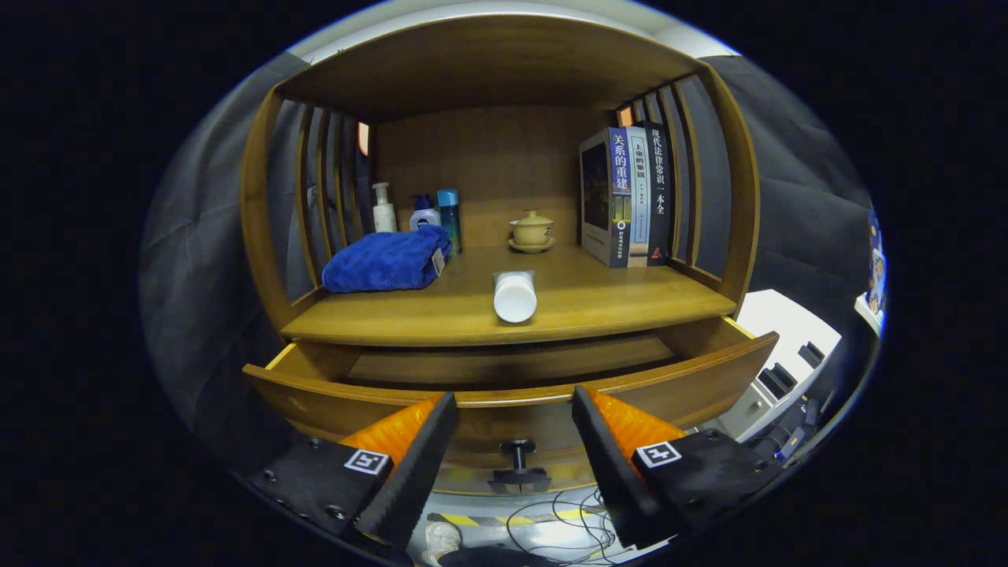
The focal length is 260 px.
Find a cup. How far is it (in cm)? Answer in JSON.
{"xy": [513, 282], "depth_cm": 24.2}
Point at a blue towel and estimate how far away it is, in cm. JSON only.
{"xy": [383, 264], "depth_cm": 32.5}
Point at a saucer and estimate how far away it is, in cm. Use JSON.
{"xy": [533, 249], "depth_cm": 49.6}
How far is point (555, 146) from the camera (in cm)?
48.5
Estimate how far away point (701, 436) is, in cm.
6.3
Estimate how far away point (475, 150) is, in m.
0.486
